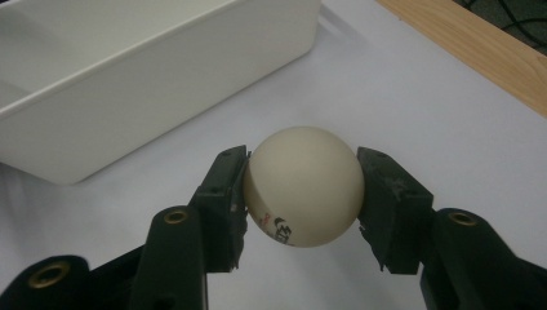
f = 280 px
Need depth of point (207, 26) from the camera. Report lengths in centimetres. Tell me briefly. It's about 18.6 centimetres away.
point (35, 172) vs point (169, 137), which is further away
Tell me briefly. That would be point (169, 137).
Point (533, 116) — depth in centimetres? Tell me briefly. 24.4 centimetres from the camera.
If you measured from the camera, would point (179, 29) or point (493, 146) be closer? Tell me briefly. Point (179, 29) is closest.
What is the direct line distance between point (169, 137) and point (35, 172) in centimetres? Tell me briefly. Straight line: 9.6 centimetres.
